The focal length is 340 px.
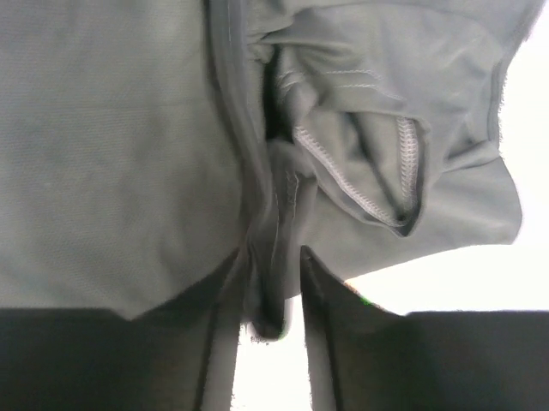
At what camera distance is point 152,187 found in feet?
0.55

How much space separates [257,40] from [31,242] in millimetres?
145

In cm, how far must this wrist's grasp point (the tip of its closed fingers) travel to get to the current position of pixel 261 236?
1.0

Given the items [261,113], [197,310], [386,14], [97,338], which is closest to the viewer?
[97,338]

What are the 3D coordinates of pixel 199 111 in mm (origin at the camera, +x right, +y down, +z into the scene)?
(-38, -49, 169)

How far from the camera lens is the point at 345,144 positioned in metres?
0.21

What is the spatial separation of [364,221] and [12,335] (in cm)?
19.6

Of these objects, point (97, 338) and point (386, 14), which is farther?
point (386, 14)

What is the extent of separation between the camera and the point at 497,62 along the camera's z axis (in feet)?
0.81

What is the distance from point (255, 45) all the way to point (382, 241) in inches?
5.88

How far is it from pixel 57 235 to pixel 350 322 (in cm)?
14.3

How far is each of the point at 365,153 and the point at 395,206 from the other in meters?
0.04

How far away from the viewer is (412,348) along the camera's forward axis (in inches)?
1.26

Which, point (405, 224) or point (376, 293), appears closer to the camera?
point (405, 224)

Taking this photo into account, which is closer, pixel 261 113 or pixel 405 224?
pixel 261 113

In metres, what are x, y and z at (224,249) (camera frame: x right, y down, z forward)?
(-0.028, 0.023, 0.189)

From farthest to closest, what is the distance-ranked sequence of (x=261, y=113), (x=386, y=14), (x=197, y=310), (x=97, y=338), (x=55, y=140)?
1. (x=386, y=14)
2. (x=261, y=113)
3. (x=55, y=140)
4. (x=197, y=310)
5. (x=97, y=338)

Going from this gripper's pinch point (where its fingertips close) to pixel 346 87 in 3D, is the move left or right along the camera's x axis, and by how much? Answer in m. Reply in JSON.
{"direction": "right", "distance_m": 0.037}

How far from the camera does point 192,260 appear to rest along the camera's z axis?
0.18 meters

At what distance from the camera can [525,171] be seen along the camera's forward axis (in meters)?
0.29

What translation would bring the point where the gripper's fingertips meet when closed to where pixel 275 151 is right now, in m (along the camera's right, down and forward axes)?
(0.002, -0.047, 0.015)

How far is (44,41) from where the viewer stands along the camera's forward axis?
13.8cm

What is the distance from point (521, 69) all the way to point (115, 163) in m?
0.30

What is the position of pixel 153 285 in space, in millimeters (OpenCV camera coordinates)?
(-63, 40, 176)

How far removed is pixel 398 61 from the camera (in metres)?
0.21

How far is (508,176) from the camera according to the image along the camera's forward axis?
251 mm

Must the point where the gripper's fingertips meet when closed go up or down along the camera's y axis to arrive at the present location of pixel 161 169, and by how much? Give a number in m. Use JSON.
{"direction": "up", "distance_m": 0.039}
